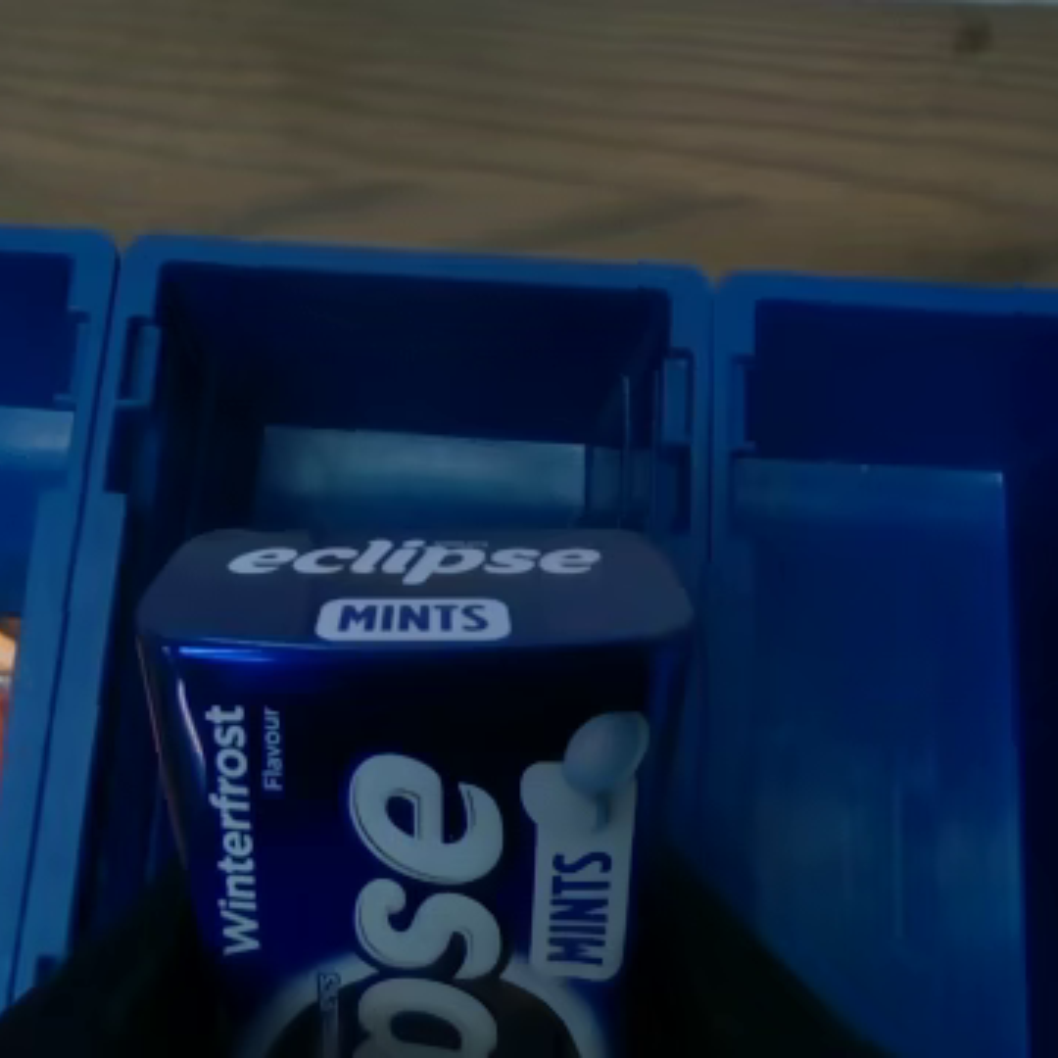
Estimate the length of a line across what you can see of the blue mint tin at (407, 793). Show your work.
True size ≈ 3.2 cm
Edges: (171, 793), (639, 793)
Size in the image = 639 − 171 = 468 px
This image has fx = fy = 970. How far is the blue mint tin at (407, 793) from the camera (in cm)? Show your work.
Distance = focal length × true size ÷ size in the image = 970 × 3.2 ÷ 468 = 6.6 cm
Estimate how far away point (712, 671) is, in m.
0.15
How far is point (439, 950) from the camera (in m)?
0.07
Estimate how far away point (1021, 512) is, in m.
0.23
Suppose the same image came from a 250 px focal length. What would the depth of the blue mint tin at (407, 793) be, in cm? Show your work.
Distance = focal length × true size ÷ size in the image = 250 × 3.2 ÷ 468 = 1.7 cm
